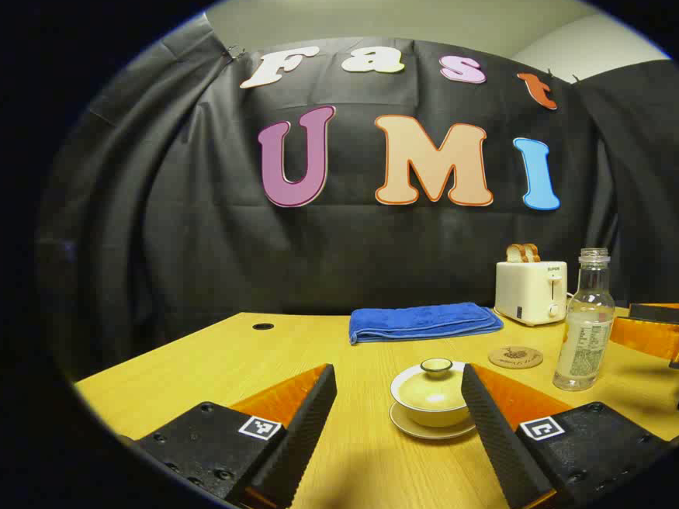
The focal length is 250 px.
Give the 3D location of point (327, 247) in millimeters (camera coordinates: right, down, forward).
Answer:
(-35, -21, 686)

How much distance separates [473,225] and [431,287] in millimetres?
233

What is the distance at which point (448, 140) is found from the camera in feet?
1.989

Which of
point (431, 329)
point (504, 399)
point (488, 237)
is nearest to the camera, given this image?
point (504, 399)

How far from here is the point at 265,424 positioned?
0.227ft

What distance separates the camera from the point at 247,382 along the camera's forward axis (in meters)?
0.281

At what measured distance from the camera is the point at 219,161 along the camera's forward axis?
68.0cm

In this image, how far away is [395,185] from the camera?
632 mm

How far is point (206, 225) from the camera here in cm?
67.3

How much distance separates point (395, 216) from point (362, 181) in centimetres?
14.2

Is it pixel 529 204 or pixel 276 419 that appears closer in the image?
pixel 276 419

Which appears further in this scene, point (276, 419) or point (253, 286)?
point (253, 286)

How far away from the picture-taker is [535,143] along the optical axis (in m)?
0.553

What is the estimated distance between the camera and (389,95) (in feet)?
2.088

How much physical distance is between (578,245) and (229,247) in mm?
1110

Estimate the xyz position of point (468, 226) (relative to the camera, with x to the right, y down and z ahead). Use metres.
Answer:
(0.351, -0.093, 0.613)

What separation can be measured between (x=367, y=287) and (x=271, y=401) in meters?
0.585

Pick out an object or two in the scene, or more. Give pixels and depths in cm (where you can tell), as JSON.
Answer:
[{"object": "folded blue towel", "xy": [422, 321], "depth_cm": 51.1}, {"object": "round brown coaster", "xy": [514, 357], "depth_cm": 27.4}, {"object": "wooden table", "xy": [199, 366]}, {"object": "pale yellow lidded teacup", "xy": [434, 394], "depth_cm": 15.4}]
